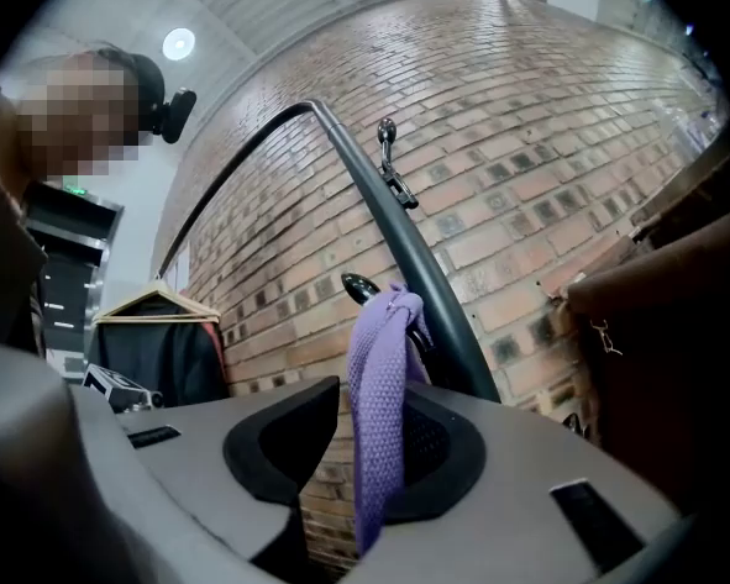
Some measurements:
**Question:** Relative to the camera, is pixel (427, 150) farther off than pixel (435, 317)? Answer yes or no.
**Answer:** Yes

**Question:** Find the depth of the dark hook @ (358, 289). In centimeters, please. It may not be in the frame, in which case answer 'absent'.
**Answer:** 13.7 cm

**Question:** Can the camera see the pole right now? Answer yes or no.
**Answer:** Yes

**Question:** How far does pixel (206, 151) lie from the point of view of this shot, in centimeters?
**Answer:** 121.0 cm

